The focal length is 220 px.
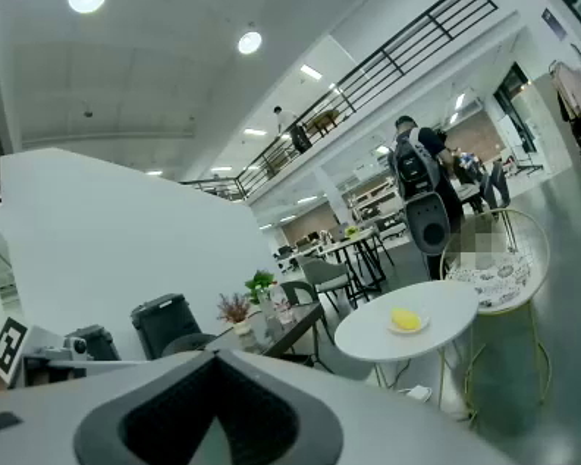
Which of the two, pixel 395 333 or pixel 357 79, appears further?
pixel 357 79

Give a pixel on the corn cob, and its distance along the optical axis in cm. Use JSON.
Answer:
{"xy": [405, 320], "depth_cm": 64.9}

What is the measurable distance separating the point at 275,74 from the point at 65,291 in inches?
248.29

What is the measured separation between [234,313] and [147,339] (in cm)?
112.0

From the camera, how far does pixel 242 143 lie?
685.5cm

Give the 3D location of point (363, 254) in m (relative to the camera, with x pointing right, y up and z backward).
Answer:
(0.957, -0.279, -2.982)

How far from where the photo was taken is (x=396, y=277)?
10.270 ft

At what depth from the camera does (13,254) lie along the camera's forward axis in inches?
45.78

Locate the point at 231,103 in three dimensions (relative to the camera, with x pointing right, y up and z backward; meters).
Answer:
(-1.522, 3.796, -5.817)

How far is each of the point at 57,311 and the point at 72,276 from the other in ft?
1.450

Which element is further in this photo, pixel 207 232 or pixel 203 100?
pixel 203 100

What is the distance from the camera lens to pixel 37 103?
2.462 meters

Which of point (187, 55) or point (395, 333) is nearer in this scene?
point (395, 333)

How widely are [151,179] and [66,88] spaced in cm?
367.5

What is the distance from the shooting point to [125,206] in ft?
8.102

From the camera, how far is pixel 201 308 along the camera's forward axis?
9.020 feet

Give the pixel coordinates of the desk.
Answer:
(457, 304)

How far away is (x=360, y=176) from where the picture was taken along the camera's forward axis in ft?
16.272

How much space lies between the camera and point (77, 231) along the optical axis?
1.841m
